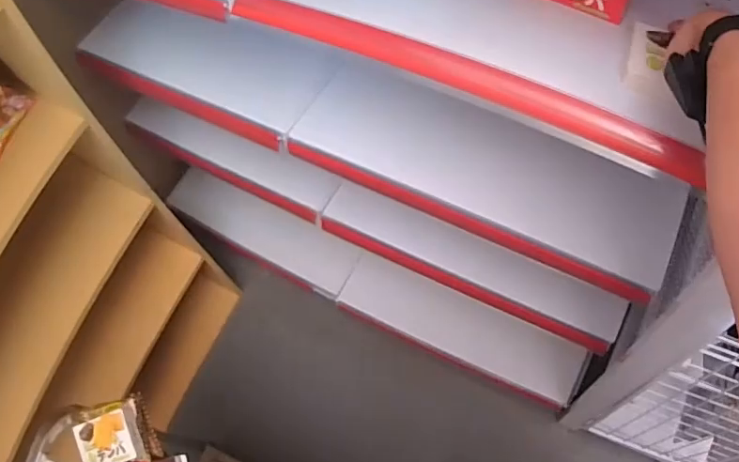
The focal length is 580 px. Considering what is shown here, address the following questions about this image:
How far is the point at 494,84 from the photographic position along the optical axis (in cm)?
63.9

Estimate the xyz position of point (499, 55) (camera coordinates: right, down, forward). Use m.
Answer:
(0.147, -0.204, 0.636)

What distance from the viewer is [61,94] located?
970 mm

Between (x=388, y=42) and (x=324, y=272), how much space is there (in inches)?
39.96

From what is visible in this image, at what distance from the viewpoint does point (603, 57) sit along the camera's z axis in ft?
2.005

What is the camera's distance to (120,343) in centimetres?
133.3

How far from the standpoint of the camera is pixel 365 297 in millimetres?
1595

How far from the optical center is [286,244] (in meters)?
1.637

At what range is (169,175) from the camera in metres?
1.686

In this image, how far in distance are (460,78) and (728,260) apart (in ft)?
1.392

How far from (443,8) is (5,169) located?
83.3cm

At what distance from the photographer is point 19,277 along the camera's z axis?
1.009 metres

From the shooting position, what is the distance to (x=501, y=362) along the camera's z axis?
1.483m

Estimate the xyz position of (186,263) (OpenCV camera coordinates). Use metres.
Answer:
(-0.476, 0.082, 1.441)

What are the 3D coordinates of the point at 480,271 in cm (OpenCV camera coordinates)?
(22.6, 8.4, 116.8)

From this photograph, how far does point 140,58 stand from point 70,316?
57.8 centimetres

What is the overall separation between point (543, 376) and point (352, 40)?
109.4 cm
